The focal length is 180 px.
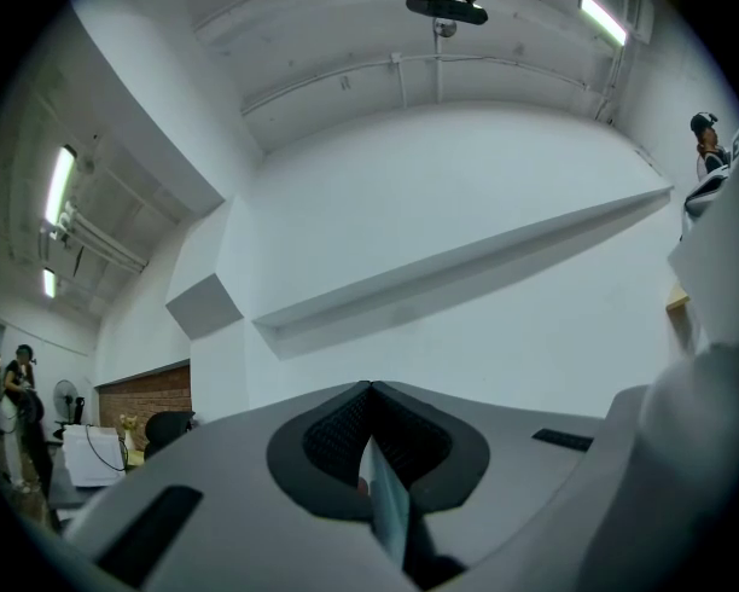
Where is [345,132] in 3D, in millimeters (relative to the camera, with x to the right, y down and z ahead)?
(-178, -1265, 1113)

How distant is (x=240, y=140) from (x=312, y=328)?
147.9cm

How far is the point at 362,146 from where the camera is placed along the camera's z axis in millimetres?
951

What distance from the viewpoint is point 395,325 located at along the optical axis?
67.3 cm

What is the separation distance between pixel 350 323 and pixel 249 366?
408 mm

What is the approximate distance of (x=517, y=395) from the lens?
0.485 m

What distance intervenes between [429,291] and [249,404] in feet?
2.476

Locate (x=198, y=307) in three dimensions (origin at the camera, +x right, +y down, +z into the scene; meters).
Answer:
(-0.689, 0.049, 0.573)

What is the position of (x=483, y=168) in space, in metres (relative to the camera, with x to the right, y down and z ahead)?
(0.549, -0.609, 0.683)

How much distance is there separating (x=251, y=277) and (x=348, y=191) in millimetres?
591

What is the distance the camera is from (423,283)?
27.82 inches

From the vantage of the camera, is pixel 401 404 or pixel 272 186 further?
pixel 272 186

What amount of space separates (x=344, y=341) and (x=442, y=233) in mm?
536

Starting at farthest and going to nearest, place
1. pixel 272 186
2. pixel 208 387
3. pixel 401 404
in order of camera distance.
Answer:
pixel 272 186
pixel 208 387
pixel 401 404

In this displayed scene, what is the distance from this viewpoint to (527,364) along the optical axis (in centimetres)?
51.3

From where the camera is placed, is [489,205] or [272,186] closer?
[489,205]

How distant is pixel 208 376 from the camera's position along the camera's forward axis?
55.4 centimetres

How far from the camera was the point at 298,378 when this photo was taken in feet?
2.206

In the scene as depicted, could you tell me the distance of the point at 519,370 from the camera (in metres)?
0.513

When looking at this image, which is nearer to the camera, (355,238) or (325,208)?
(355,238)

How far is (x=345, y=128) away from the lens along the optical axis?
3.770 feet

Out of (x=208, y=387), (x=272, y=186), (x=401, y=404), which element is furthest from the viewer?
(x=272, y=186)

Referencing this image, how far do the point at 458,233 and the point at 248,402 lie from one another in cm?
90.9
